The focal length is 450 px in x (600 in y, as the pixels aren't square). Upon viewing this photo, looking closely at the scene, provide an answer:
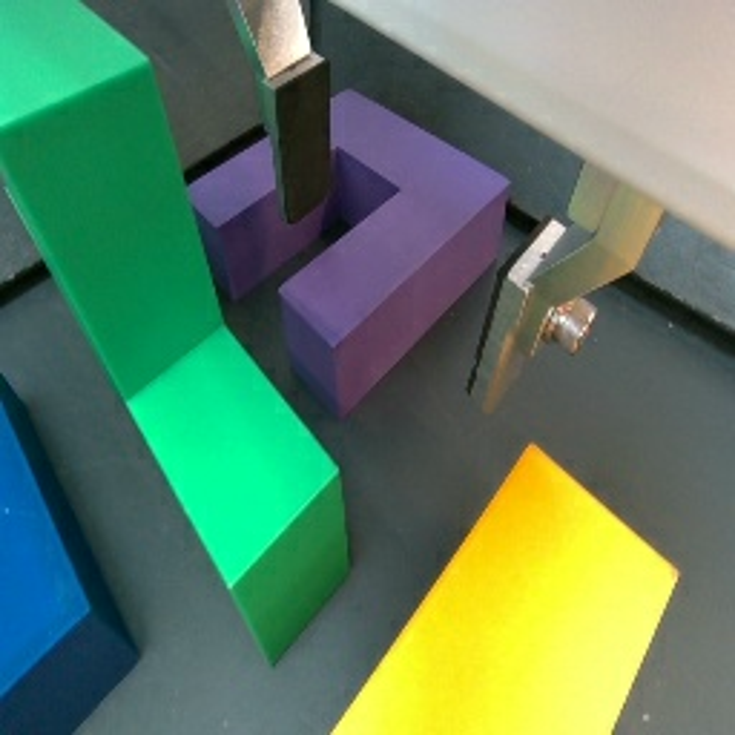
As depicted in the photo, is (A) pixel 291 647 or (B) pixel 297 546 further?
(A) pixel 291 647

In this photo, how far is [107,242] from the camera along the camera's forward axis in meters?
0.095

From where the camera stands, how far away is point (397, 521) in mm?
145

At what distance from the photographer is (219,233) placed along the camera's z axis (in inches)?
7.01

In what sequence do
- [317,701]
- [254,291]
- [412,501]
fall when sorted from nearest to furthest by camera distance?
[317,701], [412,501], [254,291]

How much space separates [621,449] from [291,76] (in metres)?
0.148

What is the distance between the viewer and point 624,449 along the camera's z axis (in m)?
0.155

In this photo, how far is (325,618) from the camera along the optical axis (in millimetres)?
130

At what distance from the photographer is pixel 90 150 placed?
3.37 inches

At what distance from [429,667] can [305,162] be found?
5.35 inches

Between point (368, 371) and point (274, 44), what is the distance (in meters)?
0.088

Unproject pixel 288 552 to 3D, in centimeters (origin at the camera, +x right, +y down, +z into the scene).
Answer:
(-1.6, 3.1, 10.2)

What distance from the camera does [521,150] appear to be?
0.213 m

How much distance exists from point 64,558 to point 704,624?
0.173 meters

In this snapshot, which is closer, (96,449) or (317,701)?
(317,701)

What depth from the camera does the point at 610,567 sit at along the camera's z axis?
0.319 ft

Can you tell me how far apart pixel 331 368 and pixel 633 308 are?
0.132 m

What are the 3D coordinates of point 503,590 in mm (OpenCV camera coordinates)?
(31, 35, 96)

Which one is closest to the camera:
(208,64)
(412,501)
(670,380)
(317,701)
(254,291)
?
(317,701)

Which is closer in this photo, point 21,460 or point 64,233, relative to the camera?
point 64,233

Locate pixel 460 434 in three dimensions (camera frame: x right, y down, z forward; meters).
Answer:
(0.036, 0.017, 0.160)

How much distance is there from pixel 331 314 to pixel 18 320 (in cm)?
15.1

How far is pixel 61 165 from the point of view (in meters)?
0.083
